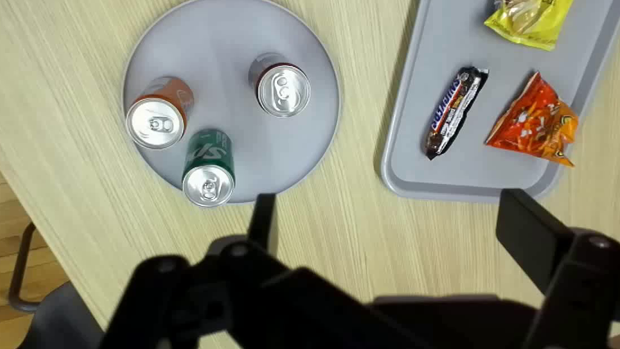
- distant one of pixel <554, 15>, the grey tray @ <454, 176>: the grey tray @ <454, 176>
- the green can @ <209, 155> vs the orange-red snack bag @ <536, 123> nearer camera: the green can
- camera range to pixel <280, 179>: 0.565 m
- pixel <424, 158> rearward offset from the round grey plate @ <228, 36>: 0.120 m
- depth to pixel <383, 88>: 0.548 m
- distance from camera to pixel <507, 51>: 0.558 m
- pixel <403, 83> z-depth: 0.532 m
